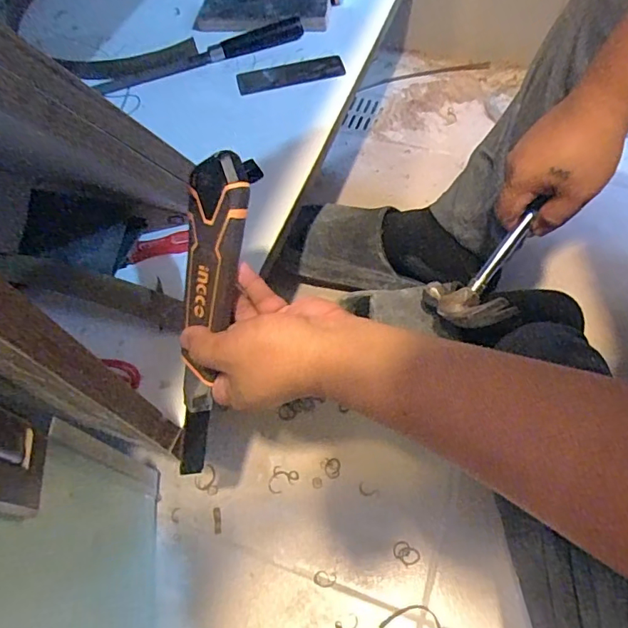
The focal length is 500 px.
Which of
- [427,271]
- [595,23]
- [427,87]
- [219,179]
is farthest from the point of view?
[427,87]

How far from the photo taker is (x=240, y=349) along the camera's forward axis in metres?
0.318

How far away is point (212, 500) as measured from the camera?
1.788ft

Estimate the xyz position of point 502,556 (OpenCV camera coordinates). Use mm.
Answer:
(184, 235, 486)

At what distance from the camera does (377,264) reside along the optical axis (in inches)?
23.74

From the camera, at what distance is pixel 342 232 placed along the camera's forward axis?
1.937 ft

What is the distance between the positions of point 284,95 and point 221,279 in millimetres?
365

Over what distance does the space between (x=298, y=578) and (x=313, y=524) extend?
0.165 ft

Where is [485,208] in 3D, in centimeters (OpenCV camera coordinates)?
(18.5, -11.4, 52.2)

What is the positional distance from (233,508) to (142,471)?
0.338 ft

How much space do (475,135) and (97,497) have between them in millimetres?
715

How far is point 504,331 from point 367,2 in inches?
21.08

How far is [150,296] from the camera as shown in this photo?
0.458 m

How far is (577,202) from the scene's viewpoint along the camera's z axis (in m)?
0.392

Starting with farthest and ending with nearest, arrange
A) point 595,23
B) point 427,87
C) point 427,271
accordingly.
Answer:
1. point 427,87
2. point 427,271
3. point 595,23

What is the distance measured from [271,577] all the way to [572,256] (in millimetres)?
527

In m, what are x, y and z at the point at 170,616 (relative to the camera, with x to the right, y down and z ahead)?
(-0.137, 0.291, 0.502)

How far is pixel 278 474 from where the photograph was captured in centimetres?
55.1

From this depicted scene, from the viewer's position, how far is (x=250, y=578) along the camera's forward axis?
0.509m

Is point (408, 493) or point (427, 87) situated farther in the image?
point (427, 87)

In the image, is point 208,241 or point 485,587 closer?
point 208,241

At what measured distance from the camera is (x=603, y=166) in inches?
14.76
